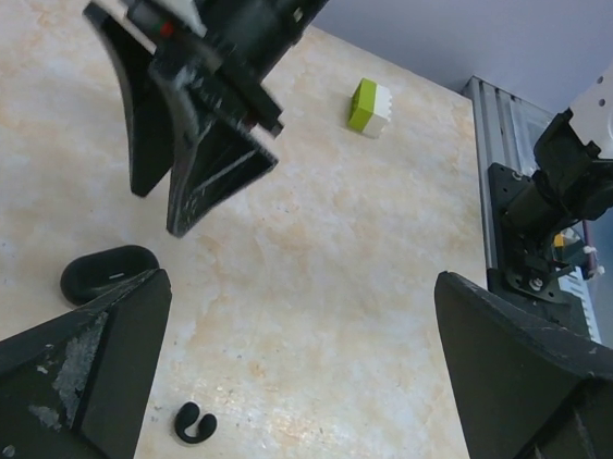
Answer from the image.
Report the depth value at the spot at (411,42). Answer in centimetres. around 74.2cm
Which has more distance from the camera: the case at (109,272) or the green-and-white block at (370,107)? the green-and-white block
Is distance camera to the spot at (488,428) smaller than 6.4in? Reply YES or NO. YES
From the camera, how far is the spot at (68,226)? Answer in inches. around 14.1in
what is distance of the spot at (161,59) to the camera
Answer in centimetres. around 20.9cm
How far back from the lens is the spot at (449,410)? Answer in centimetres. around 38.4cm
